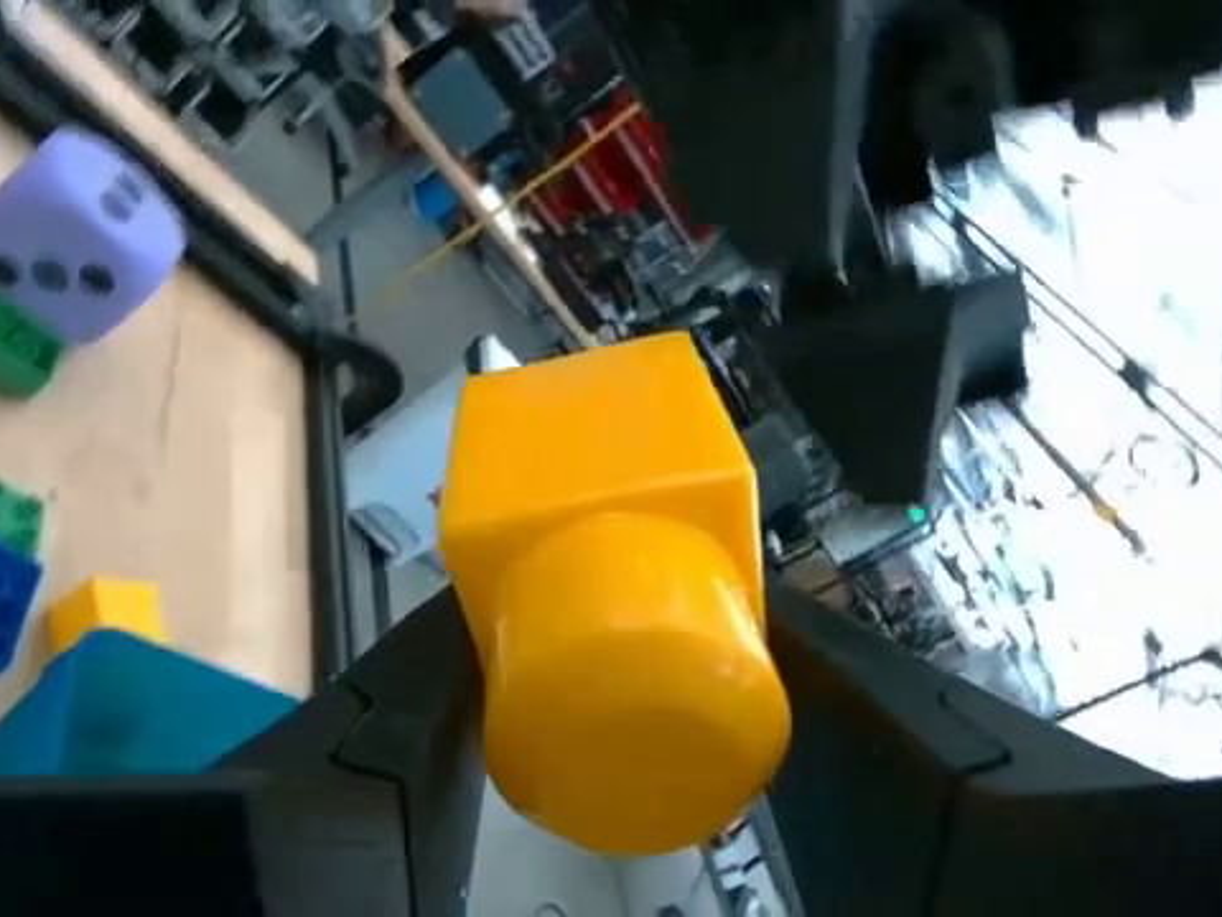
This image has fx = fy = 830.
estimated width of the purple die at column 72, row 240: 9.7 centimeters
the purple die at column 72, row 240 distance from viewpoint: 39.1 centimeters
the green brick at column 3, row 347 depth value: 38.0 centimeters
